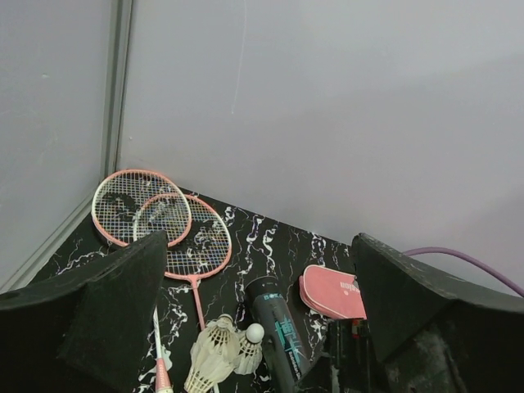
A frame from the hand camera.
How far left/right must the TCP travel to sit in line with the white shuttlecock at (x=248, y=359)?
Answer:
21 mm left
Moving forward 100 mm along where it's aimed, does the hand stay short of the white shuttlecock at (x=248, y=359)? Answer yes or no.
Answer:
no
